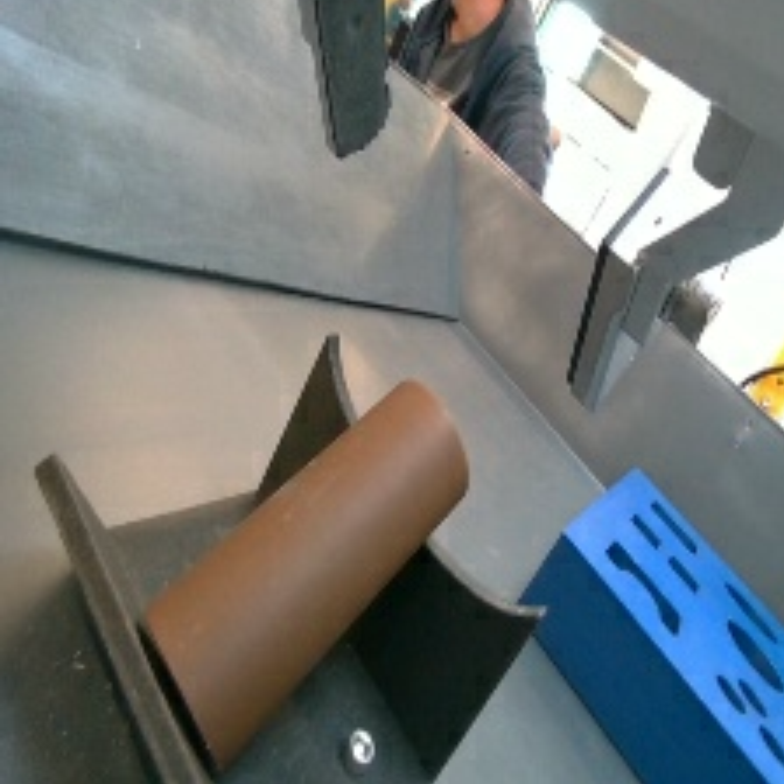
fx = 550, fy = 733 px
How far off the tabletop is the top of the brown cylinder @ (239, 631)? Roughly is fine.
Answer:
Its top is 9 centimeters up.
